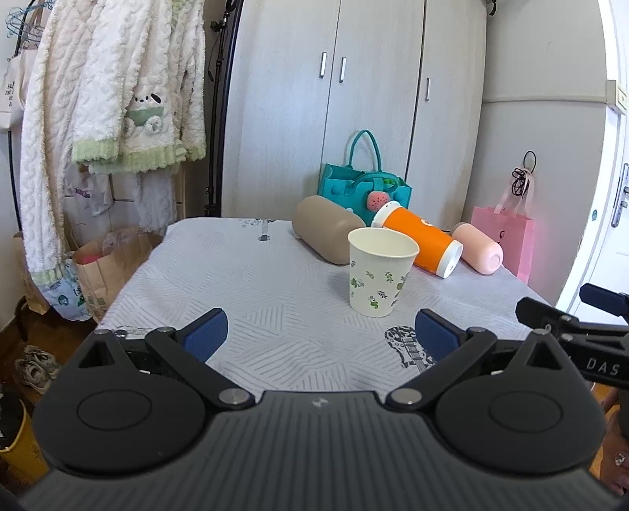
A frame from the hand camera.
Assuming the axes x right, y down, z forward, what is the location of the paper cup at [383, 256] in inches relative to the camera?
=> [2.4, 0.5, 10.5]
